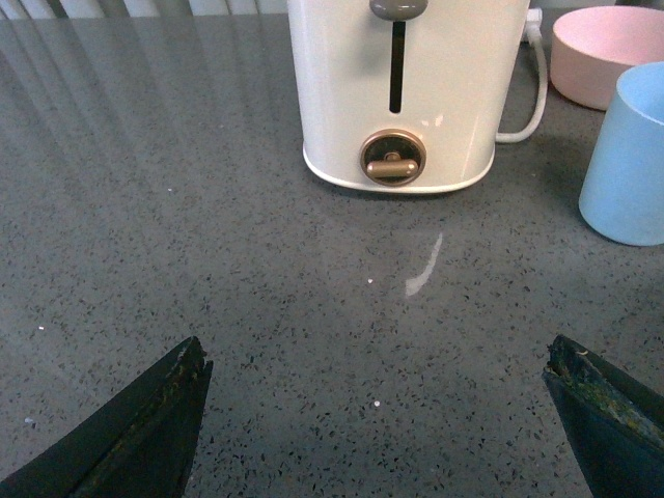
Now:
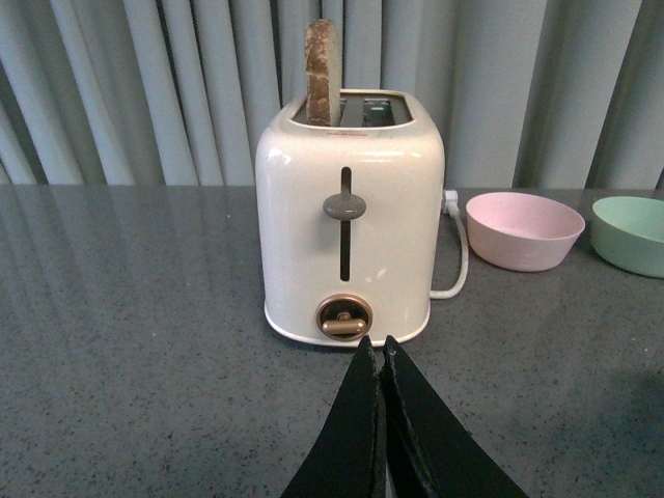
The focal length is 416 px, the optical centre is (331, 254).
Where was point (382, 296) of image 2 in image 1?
[439, 132]
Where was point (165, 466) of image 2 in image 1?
[205, 306]
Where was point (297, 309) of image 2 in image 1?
[337, 148]
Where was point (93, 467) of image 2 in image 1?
[137, 303]
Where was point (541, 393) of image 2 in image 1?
[616, 250]
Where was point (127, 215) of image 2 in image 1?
[153, 51]
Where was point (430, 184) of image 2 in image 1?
out of view
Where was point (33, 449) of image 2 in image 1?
[82, 285]
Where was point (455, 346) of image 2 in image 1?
[520, 195]
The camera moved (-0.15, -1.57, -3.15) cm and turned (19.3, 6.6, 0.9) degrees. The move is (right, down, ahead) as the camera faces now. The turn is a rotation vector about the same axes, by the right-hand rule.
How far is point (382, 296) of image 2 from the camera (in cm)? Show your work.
Same point in image 1: (439, 132)
Lens distortion: small
Corrected for the turn = (439, 132) rotated by (-19.3, -6.6, -0.9) degrees = (385, 275)
Shift in y = 275 - 296 = -21 px
Pixels from centre = 275 - 254 = 21 px
Depth = (focal length × move down - pixels from centre × move ahead) / shift = (416 × (-1.57) - 21 × (-3.15)) / (-21) = (-653.12 - (-66.15)) / (-21) = -586.97 / (-21) = 28.0 cm
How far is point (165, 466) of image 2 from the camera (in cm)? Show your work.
Same point in image 1: (205, 306)
Lens distortion: small
Corrected for the turn = (205, 306) rotated by (-19.3, -6.6, -0.9) degrees = (135, 470)
Shift in x = 135 - 165 = -30 px
Pixels from centre = 135 - 331 = -196 px
Depth = (focal length × move right - pixels from centre × move ahead) / shift = (416 × (-0.15) - (-196) × (-3.15)) / (-30) = (-62.4 - 617.4) / (-30) = -679.8 / (-30) = 22.7 cm
